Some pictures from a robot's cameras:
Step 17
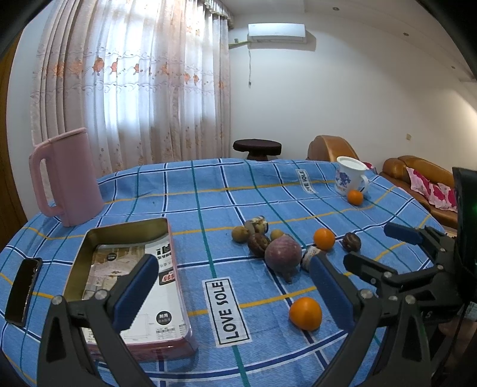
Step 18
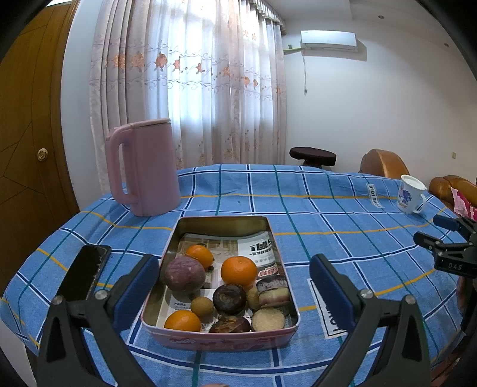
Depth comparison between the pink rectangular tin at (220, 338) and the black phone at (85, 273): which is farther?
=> the black phone
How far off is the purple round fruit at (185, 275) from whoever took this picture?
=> approximately 0.19 m
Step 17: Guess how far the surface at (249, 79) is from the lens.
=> approximately 2.18 m
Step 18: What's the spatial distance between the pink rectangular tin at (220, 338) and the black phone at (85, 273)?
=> approximately 0.25 m
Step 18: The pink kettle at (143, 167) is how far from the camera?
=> approximately 0.35 m
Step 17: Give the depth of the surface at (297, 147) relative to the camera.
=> approximately 2.42 m
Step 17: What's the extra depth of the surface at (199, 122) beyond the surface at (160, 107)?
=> approximately 0.60 m
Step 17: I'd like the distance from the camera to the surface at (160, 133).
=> approximately 1.32 m
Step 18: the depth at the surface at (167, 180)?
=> approximately 0.40 m
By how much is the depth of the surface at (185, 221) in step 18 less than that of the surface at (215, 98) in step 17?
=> 1.67 m
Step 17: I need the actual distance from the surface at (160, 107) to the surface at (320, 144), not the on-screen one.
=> approximately 1.43 m
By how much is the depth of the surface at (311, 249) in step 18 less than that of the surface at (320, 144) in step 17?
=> 1.21 m
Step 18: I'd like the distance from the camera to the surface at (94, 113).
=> approximately 0.60 m
